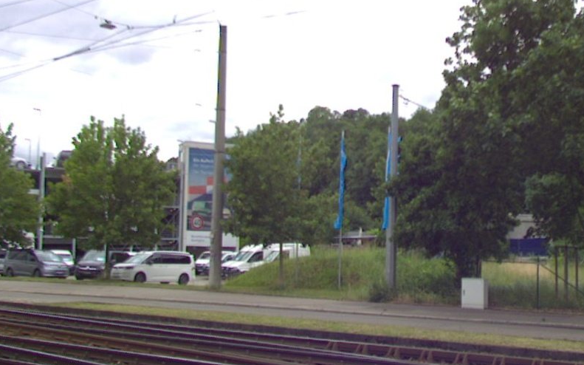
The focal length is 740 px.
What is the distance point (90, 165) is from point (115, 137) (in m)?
1.97

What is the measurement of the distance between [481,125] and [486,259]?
6.50 m

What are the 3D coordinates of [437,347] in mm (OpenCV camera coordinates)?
(2493, 2737, 12292)

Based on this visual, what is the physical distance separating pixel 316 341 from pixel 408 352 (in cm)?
265

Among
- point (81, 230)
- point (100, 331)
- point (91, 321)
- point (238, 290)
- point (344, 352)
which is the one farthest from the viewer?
point (81, 230)

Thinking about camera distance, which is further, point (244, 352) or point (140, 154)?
point (140, 154)

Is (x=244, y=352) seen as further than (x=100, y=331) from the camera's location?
No

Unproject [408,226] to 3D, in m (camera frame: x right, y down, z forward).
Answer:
(4.04, 1.47, 25.04)

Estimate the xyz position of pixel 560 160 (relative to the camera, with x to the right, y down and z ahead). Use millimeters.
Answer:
(7604, -618, 20251)

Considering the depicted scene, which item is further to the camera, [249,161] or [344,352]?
[249,161]

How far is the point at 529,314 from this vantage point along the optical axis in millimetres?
21529

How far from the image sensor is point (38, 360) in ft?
35.2

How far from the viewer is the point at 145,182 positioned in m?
39.0

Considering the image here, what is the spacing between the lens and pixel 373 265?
112 ft

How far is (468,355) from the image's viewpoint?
463 inches

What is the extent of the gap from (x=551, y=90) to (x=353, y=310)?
32.3 feet

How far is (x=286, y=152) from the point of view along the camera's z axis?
3121 cm

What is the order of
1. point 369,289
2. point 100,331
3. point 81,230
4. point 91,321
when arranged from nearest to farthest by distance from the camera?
1. point 100,331
2. point 91,321
3. point 369,289
4. point 81,230

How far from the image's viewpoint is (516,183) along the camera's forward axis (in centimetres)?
2322

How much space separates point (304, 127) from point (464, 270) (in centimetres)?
971

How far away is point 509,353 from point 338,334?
336 centimetres

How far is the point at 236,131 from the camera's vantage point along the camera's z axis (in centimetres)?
3333

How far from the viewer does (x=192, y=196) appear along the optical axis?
66098 millimetres
